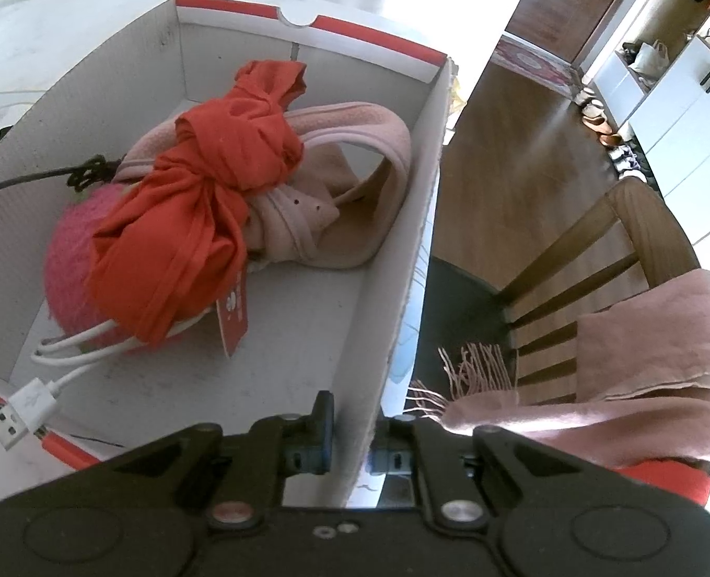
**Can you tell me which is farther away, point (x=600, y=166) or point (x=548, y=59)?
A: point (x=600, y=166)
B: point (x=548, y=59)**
B

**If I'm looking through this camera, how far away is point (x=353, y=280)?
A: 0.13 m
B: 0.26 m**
B

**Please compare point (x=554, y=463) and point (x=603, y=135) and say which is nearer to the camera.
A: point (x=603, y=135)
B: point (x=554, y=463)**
B

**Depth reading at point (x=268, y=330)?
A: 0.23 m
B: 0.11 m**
A

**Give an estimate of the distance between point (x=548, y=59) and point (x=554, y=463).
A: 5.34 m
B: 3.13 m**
B

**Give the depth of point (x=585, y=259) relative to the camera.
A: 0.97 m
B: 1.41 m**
B

